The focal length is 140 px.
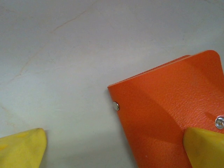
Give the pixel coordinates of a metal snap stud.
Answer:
[219,121]

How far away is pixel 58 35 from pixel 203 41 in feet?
0.356

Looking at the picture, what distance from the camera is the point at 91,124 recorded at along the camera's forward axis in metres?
0.098

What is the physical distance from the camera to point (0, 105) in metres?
0.093

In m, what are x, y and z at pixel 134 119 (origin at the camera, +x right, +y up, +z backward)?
(0.014, -0.022, -0.087)

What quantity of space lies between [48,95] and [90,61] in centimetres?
3.8

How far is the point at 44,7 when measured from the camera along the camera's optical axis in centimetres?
9.5

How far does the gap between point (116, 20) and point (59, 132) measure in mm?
89

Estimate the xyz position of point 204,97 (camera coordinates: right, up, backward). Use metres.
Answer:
(0.061, -0.009, -0.089)

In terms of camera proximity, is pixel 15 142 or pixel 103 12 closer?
pixel 15 142

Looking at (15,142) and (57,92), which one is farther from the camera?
(57,92)

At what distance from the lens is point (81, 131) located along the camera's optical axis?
0.097m

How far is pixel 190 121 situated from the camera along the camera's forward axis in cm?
8.9

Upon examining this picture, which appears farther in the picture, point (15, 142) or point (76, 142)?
point (76, 142)

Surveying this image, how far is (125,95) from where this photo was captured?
8.7cm

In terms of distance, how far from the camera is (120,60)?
9.9 cm

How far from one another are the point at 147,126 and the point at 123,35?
0.212 feet

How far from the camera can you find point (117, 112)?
93 mm
